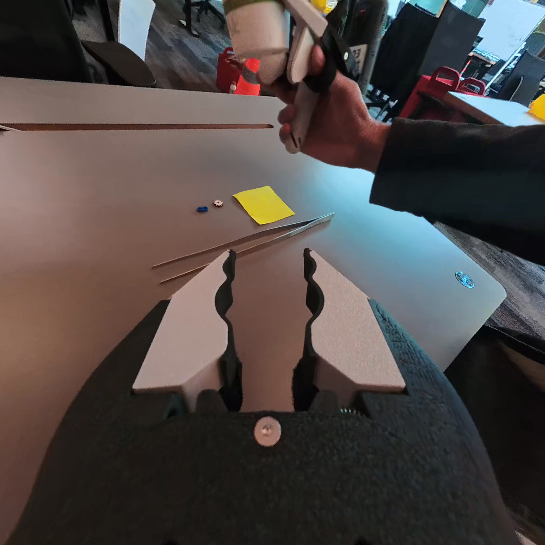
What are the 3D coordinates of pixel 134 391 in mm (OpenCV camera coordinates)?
(-37, 32, 61)

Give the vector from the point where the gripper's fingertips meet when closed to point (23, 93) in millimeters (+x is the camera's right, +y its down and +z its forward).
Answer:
(-419, -287, 232)

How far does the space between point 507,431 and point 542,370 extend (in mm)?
112

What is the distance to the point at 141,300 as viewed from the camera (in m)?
0.24

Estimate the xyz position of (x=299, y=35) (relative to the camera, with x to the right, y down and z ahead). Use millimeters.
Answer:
(28, -247, 238)

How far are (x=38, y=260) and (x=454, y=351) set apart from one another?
19.91 inches

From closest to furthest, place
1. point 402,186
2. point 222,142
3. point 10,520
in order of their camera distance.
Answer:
point 10,520, point 402,186, point 222,142

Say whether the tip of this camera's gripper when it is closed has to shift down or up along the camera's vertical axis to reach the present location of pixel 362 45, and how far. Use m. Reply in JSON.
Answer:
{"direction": "up", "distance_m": 0.285}

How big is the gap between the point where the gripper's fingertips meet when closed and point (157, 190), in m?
0.27

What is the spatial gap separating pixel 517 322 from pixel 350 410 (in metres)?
2.08

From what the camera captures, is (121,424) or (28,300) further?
(28,300)

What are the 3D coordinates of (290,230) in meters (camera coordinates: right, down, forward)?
(0.028, -0.068, 0.364)

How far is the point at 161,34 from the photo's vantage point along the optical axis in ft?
9.37

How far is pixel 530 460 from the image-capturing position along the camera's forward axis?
0.25 meters

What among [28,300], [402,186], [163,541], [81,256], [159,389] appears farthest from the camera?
[402,186]

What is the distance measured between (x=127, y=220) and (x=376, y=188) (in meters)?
0.33

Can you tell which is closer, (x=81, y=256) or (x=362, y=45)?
(x=81, y=256)

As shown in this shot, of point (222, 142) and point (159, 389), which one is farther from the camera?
point (222, 142)

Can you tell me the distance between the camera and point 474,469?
4.8 cm

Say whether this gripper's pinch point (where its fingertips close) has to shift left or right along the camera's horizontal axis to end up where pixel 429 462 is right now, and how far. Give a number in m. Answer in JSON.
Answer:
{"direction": "right", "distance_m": 0.032}

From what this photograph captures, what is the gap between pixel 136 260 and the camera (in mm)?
265

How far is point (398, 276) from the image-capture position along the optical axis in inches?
14.43

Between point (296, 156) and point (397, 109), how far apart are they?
1598mm

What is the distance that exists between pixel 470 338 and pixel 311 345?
14.90 inches

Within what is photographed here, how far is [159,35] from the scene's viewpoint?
110.87 inches

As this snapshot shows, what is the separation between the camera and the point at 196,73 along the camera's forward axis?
2442 mm

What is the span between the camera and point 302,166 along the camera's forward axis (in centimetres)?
48.9
